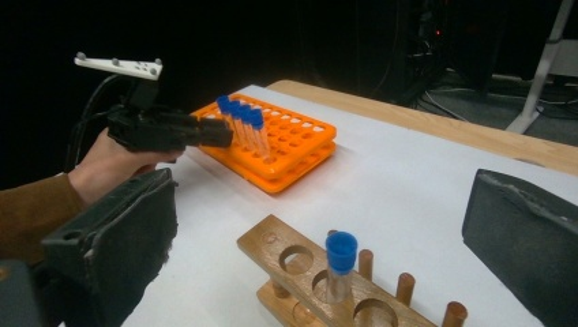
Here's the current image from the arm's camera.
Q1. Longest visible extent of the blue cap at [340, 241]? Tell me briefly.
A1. About 0.8 in.

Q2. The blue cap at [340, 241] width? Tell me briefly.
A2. 0.6 in

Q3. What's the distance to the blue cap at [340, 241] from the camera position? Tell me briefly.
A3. Around 6.1 in.

